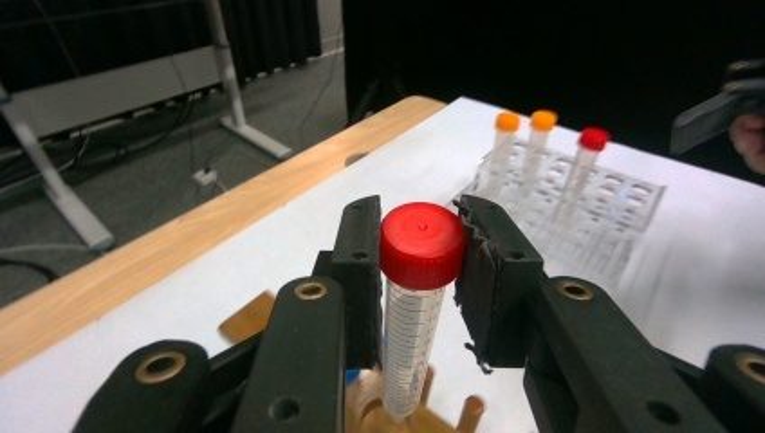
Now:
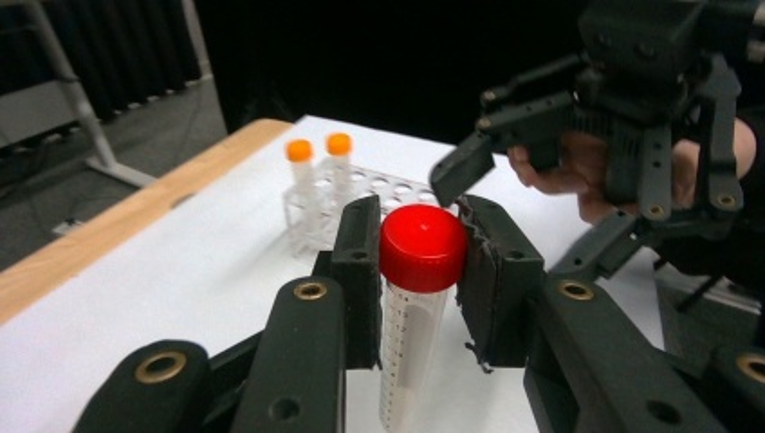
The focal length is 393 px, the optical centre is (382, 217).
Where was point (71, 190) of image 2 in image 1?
[207, 143]
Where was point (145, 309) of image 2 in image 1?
hidden
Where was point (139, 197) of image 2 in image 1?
[313, 151]
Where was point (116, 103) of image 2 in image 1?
[248, 72]
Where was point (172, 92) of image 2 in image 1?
[294, 66]
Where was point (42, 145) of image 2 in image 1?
[188, 101]
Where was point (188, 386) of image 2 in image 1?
on the gripper
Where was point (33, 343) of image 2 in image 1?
[262, 251]
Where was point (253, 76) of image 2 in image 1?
[381, 57]
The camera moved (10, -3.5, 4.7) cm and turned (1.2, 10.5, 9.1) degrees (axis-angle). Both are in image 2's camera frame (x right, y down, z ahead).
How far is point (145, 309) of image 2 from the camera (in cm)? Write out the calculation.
Match in image 1: hidden, so can't triangulate
Depth by eye ≈ 33.7 cm
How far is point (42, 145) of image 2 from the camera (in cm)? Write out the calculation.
Match in image 1: (188, 101)
Lens distortion: small
Without the rotation = (188, 101) rotated by (-1.2, -10.5, -9.1) degrees = (72, 138)
Shift in x = 72 - 42 = 30 px
Pixels from centre = 72 - 382 = -310 px
Depth = (focal length × move right - pixels from centre × move ahead) / shift = (393 × 10 - (-310) × 4.7) / 30 = (3930 - (-1457)) / 30 = 5387 / 30 = 179.6 cm
